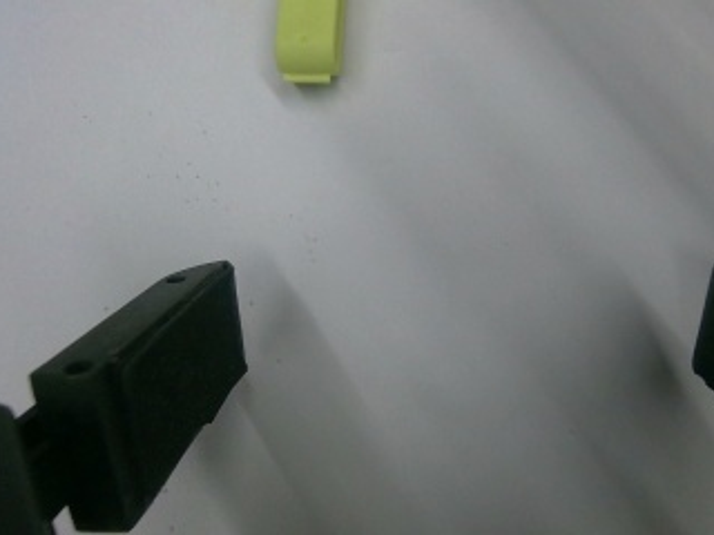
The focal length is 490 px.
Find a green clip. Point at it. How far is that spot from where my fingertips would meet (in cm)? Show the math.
Where the fingertips would meet: at (465, 295), depth: about 11.2 cm
Green clip: at (309, 43), depth: about 10.3 cm
Ahead = object depth - fingertip depth = 10.3 - 11.2 = -0.9 cm
Right of the fingertips: about -3.4 cm
Down from the fingertips: about -5.4 cm
Straight-line distance = sqrt(ahead^2 + right^2 + down^2) = sqrt((-0.9)^2 + (-3.4)^2 + (-5.4)^2) = 6.4 cm
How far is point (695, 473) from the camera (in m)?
0.10
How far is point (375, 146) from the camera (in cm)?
11.1
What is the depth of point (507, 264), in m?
0.11
